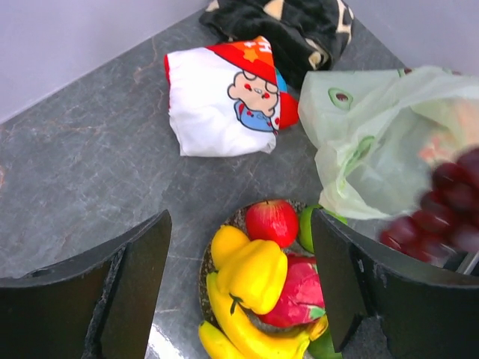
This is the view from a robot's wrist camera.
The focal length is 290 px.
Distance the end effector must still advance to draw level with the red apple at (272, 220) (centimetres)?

The red apple at (272, 220): 14.5 cm.

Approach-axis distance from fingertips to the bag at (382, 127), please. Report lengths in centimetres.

About 19.2 cm, forward only.

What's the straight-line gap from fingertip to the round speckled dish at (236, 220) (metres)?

I'd put it at 0.329 m.

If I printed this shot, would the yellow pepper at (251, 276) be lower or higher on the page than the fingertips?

The yellow pepper at (251, 276) is lower in the shot.

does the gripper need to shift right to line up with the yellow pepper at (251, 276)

Yes

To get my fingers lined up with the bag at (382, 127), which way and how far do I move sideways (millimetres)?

Something like 169 mm to the right.

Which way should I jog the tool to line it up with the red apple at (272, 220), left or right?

I'm going with right.

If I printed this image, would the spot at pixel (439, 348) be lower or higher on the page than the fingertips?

In the image, the spot at pixel (439, 348) appears lower than the fingertips.

